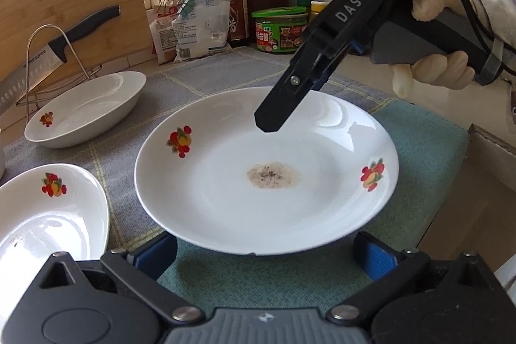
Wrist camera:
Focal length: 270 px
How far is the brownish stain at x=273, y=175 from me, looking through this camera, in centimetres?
roughly 19.7 cm
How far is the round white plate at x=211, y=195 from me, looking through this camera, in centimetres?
roughly 18.4 cm
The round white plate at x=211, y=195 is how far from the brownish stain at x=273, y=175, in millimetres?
roughly 47 mm
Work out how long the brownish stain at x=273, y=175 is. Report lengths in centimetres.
roughly 3.7 cm
